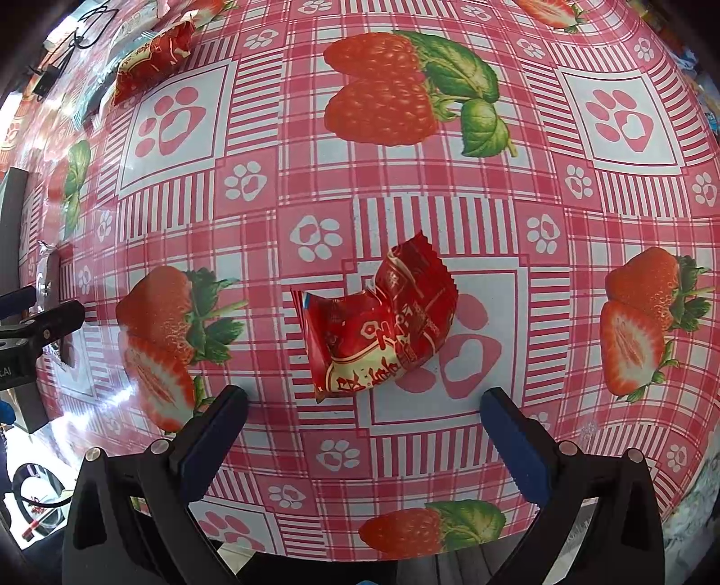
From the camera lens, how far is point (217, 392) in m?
0.134

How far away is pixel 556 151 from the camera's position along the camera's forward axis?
11.6 cm

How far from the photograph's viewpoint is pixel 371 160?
4.74 inches

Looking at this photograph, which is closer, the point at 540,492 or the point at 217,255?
the point at 540,492

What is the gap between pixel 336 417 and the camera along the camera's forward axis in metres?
0.134

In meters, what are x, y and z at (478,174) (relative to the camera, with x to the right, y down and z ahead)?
(0.058, -0.067, 0.120)

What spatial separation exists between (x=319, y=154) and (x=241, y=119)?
0.054 meters

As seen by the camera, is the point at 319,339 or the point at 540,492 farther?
the point at 319,339

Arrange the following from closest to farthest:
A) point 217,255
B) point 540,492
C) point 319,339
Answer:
1. point 540,492
2. point 319,339
3. point 217,255

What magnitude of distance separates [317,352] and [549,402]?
13.7cm

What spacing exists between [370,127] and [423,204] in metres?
0.048

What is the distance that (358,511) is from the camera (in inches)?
5.51

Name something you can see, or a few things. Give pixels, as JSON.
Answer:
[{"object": "crumpled red packet", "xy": [378, 324]}]

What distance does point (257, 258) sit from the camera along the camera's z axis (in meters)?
0.126

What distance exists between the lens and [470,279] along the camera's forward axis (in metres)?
0.126

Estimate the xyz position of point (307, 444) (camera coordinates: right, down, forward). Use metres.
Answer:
(-0.030, 0.074, 0.136)

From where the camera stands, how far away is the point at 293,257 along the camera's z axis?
12.6cm

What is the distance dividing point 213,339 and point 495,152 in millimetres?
177
